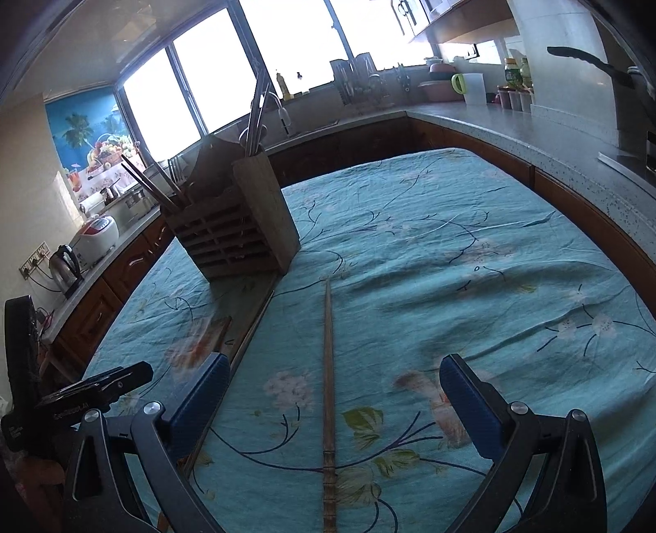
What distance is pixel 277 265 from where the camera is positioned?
11.11 inches

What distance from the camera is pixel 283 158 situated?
1155mm

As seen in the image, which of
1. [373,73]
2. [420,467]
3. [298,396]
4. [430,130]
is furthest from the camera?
[373,73]

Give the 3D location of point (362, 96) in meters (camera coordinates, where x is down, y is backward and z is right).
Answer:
(-1.101, -1.208, 0.173)

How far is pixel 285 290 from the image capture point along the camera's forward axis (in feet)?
0.863

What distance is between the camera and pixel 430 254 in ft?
0.752

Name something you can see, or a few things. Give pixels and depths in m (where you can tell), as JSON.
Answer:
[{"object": "slatted wooden utensil holder", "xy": [238, 230], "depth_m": 0.260}, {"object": "grey counter", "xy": [533, 131]}, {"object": "rice cooker", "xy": [96, 238]}, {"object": "kettle", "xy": [66, 267]}, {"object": "single chopstick", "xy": [328, 312], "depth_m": 0.219}]

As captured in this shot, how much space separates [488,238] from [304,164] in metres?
1.140

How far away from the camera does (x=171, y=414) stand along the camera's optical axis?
0.203 ft

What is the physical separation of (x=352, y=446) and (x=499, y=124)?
644 millimetres

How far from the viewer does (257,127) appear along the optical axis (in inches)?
9.08

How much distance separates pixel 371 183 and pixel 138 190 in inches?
72.78

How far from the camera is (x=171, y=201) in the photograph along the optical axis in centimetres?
26.4

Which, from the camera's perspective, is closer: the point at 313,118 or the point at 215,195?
the point at 215,195

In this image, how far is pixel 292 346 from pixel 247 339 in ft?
0.162

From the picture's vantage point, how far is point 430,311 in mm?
182

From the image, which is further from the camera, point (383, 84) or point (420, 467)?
point (383, 84)

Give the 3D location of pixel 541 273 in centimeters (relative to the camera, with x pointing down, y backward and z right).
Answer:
(-0.7, -16.2, 17.8)
